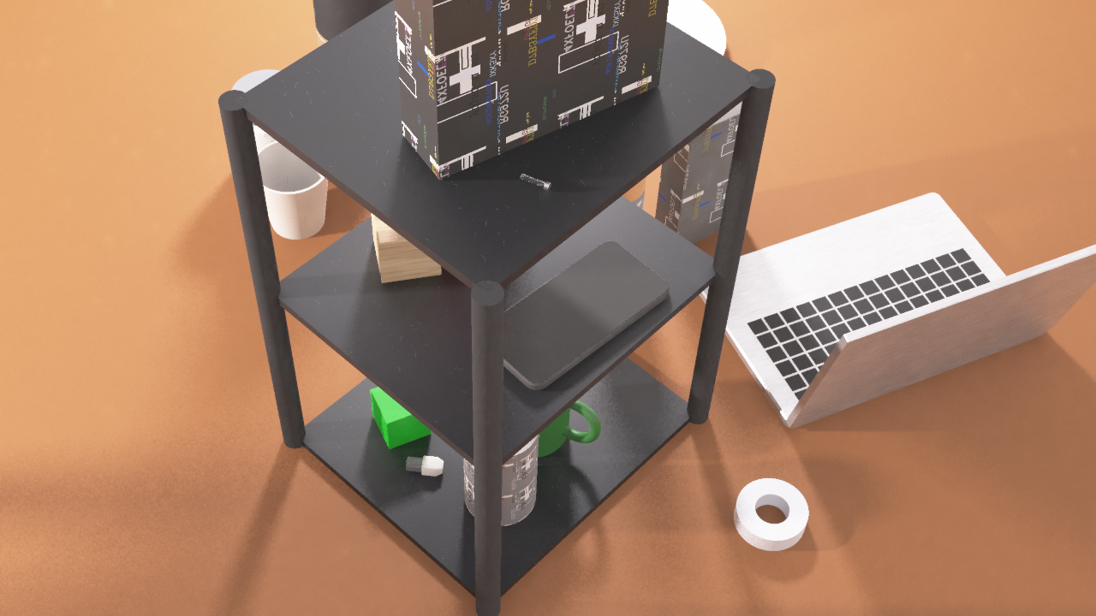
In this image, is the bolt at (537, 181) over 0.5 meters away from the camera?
yep
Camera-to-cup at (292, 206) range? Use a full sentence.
The distance from the camera to the cup at (292, 206) is 1.53 meters.
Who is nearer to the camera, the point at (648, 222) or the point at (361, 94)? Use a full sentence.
Between the point at (648, 222) and the point at (361, 94), the one more in the foreground is the point at (361, 94).
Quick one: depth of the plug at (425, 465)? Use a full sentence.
The distance from the camera to the plug at (425, 465) comes out to 1.38 meters.
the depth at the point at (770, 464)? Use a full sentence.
The point at (770, 464) has a depth from the camera of 1.42 meters.
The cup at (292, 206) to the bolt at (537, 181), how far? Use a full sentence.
The straight-line distance between the cup at (292, 206) and the bolt at (537, 181) is 0.56 meters.
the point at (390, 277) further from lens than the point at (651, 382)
nope
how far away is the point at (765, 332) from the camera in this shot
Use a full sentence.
From where the picture was taken, the point at (765, 332) is about 1.50 meters away.
